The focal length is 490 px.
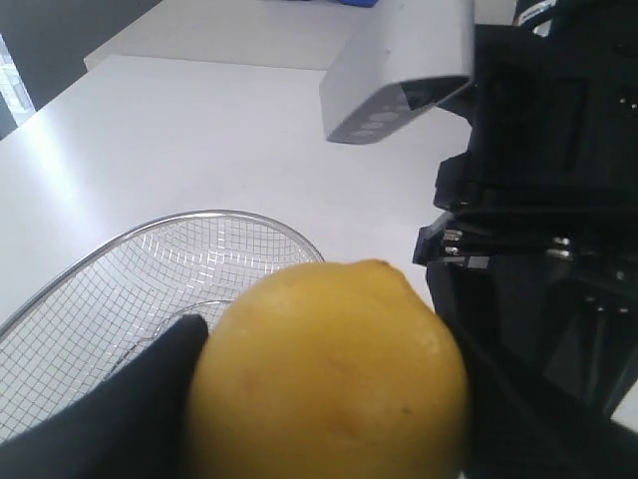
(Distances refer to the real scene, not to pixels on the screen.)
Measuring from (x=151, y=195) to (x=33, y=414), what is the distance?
0.818 ft

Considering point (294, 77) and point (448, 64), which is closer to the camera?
point (448, 64)

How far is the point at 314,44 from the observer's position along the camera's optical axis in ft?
2.69

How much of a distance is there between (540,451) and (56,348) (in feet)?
1.12

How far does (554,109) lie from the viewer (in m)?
0.14

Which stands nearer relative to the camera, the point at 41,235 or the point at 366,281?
the point at 366,281

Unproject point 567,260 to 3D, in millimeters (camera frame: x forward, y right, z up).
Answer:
(139, 70, -12)

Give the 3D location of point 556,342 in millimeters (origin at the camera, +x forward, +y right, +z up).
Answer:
(140, 67, -35)

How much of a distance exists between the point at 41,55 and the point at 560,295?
3.589 ft

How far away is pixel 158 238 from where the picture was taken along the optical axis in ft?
1.18

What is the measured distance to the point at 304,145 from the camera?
1.890 feet

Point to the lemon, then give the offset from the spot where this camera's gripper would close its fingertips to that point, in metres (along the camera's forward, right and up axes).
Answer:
[329,375], offset (-0.037, 0.000, 0.005)

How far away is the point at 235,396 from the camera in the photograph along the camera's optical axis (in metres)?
0.08

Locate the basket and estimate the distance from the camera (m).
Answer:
(151, 270), 0.364 m

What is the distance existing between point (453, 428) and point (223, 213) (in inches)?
11.40

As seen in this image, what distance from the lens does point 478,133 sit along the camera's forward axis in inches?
6.08

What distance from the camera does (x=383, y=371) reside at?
0.08m

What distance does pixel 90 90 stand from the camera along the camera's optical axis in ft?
2.33

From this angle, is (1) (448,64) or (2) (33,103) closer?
(1) (448,64)
